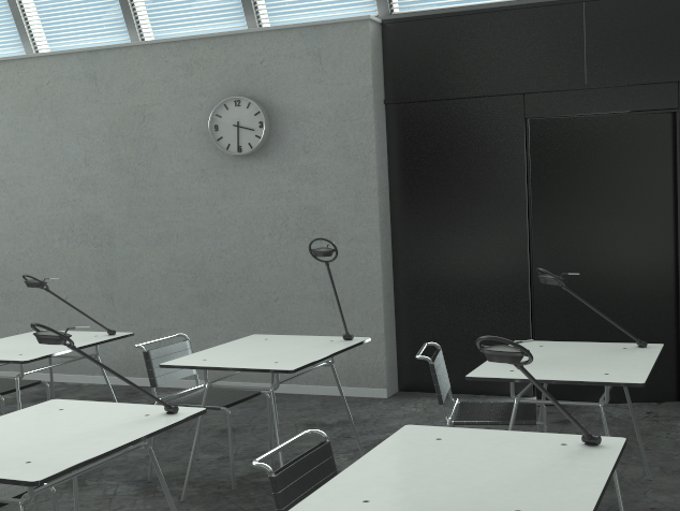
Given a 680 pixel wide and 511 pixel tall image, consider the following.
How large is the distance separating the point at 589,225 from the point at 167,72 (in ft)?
10.4

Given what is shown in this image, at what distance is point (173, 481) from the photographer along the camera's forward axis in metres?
4.78

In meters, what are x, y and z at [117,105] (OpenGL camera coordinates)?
(-1.64, 1.10, -7.05)

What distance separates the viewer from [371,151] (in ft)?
20.6

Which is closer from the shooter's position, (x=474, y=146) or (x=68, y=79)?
(x=474, y=146)

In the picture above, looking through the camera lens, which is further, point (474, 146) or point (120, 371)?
point (120, 371)

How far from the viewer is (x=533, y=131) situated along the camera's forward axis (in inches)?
230

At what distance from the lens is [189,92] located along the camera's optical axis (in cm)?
680

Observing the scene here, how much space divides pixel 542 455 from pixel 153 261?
190 inches

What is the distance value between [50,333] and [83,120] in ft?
14.7

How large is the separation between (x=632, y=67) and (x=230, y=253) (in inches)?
117

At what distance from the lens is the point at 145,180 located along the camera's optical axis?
23.0ft

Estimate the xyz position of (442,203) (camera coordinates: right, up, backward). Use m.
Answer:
(0.69, 0.35, -6.35)

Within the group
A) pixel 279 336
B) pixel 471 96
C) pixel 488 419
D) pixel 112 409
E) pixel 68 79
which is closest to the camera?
pixel 112 409

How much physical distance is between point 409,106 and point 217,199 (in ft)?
4.97

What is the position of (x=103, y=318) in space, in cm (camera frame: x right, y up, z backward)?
(-180, -48, -728)

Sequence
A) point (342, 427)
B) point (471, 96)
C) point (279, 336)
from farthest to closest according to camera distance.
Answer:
1. point (471, 96)
2. point (342, 427)
3. point (279, 336)

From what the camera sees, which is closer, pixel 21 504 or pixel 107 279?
pixel 21 504

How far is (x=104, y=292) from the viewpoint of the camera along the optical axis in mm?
7247

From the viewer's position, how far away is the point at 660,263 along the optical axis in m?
5.86

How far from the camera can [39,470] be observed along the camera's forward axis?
276cm

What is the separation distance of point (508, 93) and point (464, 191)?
690 millimetres

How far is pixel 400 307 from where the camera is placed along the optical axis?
257 inches
